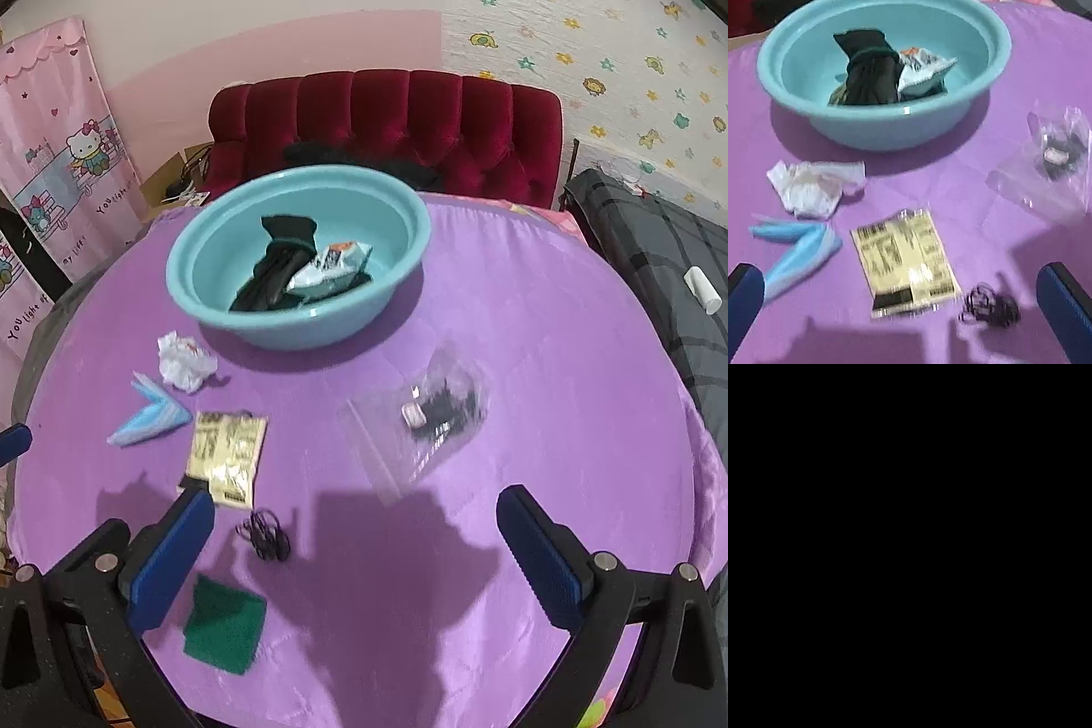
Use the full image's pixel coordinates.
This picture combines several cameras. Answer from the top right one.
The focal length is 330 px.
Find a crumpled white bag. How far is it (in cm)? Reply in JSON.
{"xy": [812, 187], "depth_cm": 27.8}
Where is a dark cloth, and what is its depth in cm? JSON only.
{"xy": [868, 69], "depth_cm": 34.1}
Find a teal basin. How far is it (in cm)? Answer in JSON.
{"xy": [796, 98], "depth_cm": 26.6}
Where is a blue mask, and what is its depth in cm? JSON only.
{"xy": [801, 246], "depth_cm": 25.0}
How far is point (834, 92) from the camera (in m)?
0.39
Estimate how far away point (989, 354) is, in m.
0.22
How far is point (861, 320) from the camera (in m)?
0.25
